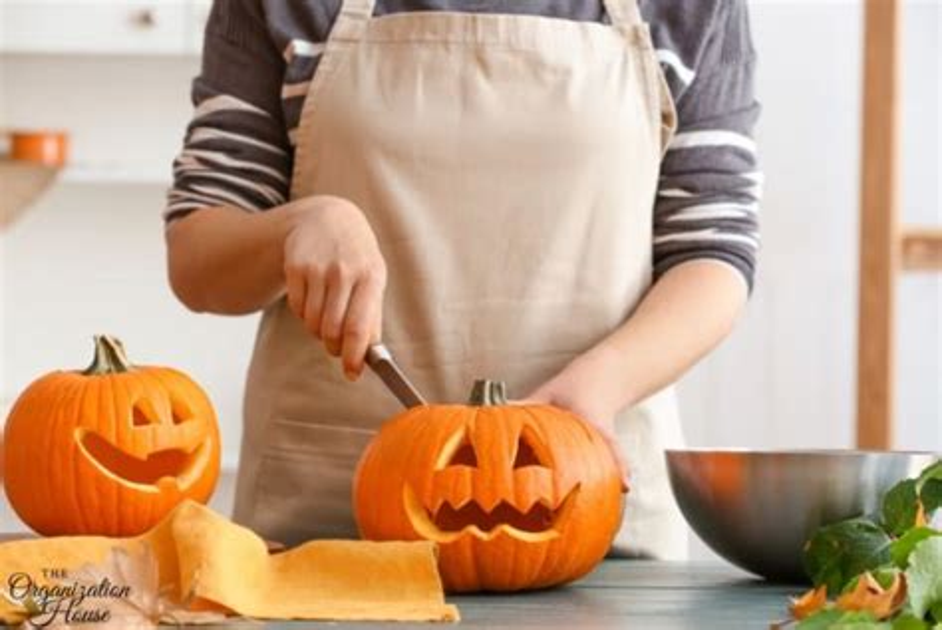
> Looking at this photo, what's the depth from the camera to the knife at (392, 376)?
From the viewpoint of this photo, the knife at (392, 376) is 95.0 inches away.
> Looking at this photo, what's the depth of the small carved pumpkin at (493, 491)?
From the viewpoint of this photo, the small carved pumpkin at (493, 491) is 89.1 inches away.
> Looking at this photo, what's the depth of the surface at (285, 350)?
From the viewpoint of this photo, the surface at (285, 350) is 108.5 inches away.
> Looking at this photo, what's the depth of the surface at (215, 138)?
From the viewpoint of this photo, the surface at (215, 138) is 106.6 inches away.
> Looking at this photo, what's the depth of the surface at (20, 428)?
From the viewpoint of this photo, the surface at (20, 428) is 95.6 inches away.
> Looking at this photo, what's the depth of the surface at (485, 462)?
From the viewpoint of this photo, the surface at (485, 462) is 89.1 inches away.
